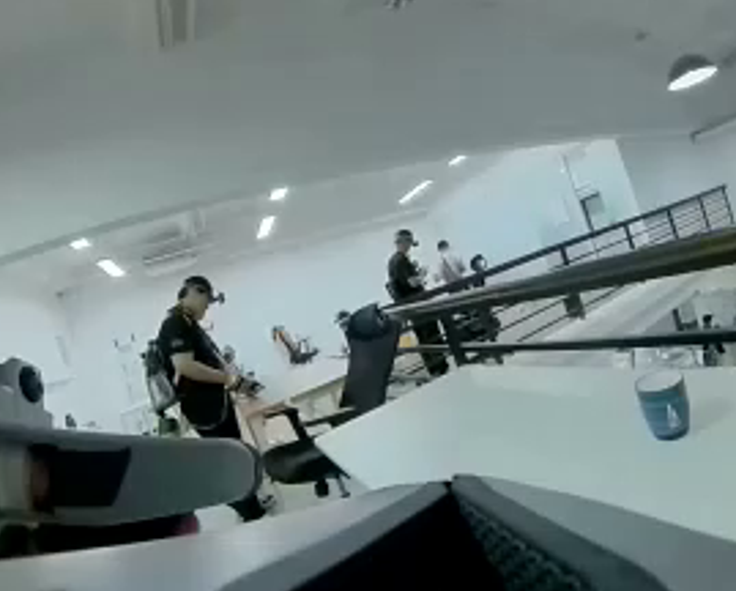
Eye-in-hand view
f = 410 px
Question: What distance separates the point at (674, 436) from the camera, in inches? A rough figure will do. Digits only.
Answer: 19

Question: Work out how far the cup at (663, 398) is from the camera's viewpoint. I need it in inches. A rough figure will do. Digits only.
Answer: 19

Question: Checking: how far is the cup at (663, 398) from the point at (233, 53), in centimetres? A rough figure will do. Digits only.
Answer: 327

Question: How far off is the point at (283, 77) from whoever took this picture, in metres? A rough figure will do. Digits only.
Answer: 2.90

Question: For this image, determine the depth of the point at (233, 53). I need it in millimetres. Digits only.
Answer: 2750

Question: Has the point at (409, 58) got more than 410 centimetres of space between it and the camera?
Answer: No

